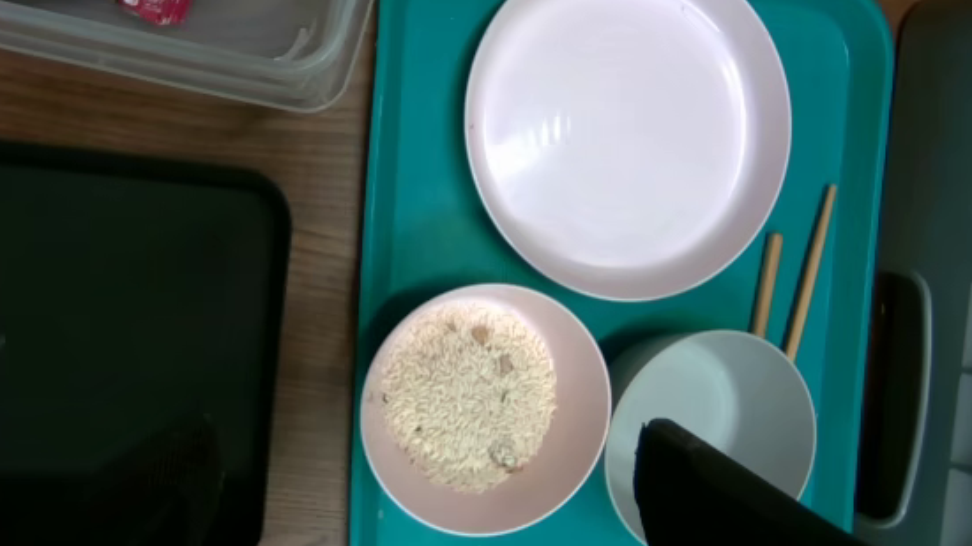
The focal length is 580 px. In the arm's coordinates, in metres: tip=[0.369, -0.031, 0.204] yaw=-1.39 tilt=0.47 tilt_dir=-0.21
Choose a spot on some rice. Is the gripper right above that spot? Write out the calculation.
Rice: at (467, 368)
Where the gripper would land: (353, 292)
Gap right in the picture ≈ 0.058 m
Gap up in the picture ≈ -0.037 m
Picture right, in the arm's axes = (cos(yaw), sin(yaw)) = (cos(-1.39), sin(-1.39)) = (0.180, -0.984)
Picture up, in the arm's axes = (-sin(yaw), cos(yaw)) = (0.984, 0.180)
Move = gap right × picture right + gap up × picture up = 0.058 × (0.180, -0.984) + (-0.037) × (0.984, 0.180) = (-0.026, -0.064) m
Goal = tip + move = (0.369, -0.031) + (-0.026, -0.064) = (0.343, -0.095) m
Length of the move = √((-0.026)² + (-0.064)²) = 0.069 m
Lined up (within 0.02 m)? 0.069 ≥ 0.02, so no
